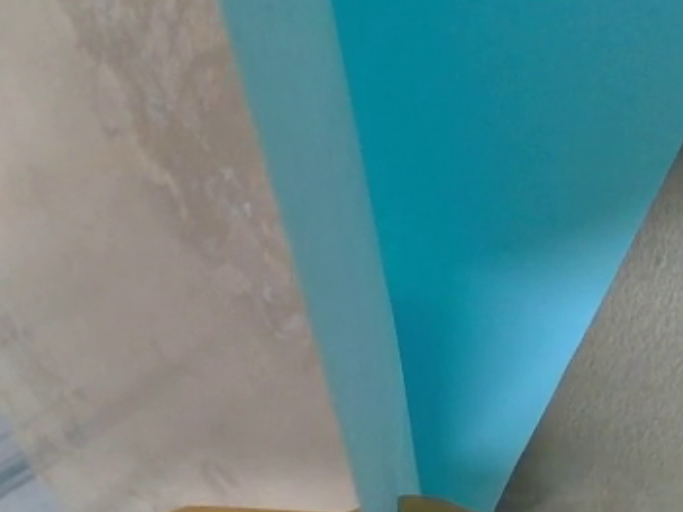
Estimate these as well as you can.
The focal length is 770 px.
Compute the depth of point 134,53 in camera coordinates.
20.5 cm
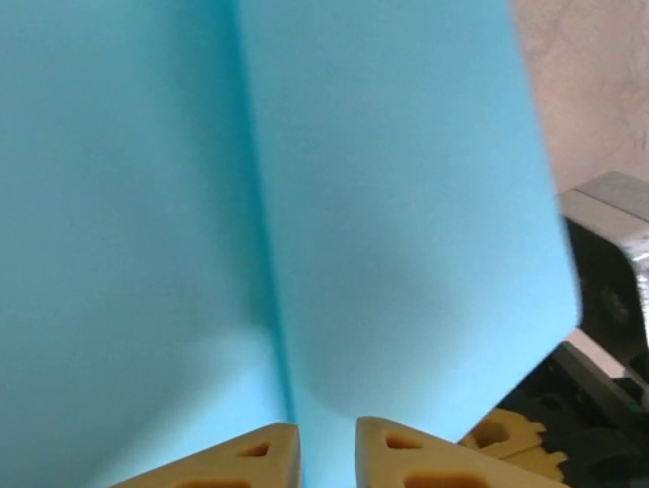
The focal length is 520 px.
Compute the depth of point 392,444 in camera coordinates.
8.1 cm
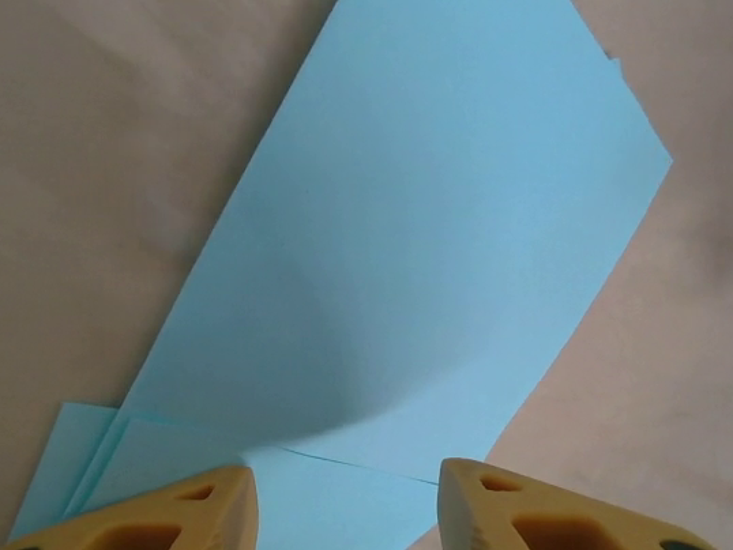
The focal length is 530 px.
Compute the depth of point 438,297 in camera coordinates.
11.4 cm
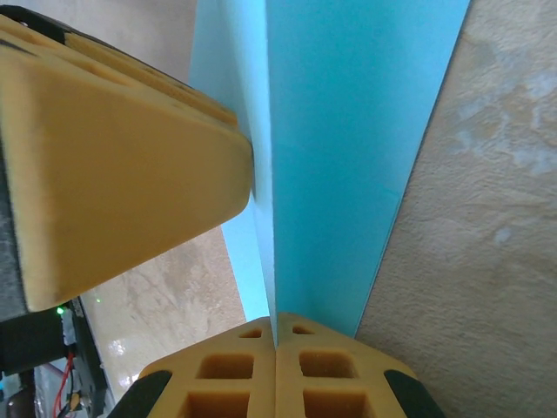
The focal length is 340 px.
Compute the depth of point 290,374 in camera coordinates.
6.2 cm
